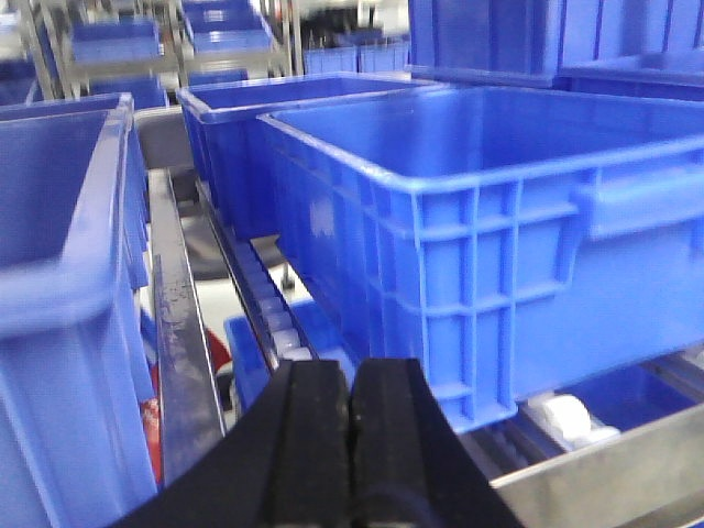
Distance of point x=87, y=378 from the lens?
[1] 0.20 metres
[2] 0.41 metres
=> 1
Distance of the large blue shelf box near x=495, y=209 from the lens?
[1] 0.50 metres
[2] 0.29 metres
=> 2
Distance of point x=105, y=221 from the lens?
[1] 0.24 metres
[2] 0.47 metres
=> 1
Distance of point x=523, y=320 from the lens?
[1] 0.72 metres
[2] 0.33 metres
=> 2
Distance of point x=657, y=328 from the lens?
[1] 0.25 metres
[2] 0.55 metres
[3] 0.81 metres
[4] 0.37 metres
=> 4
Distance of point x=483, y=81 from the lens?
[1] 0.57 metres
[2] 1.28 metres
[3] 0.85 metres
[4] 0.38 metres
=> 3
